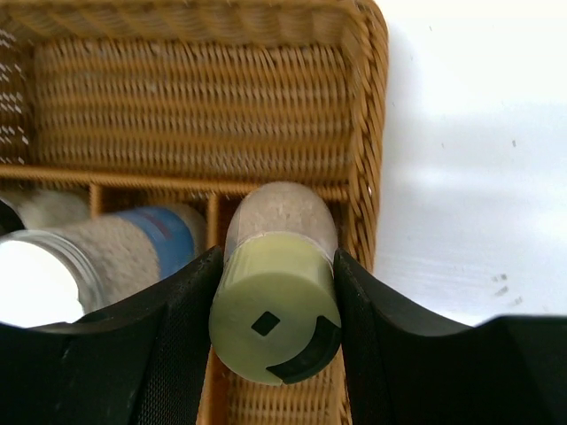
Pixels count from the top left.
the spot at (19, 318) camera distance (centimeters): 13.5
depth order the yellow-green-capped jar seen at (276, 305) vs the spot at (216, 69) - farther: spot at (216, 69)
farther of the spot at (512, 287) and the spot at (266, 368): spot at (512, 287)
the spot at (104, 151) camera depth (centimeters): 28.1
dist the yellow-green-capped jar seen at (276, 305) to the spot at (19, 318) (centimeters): 10.6
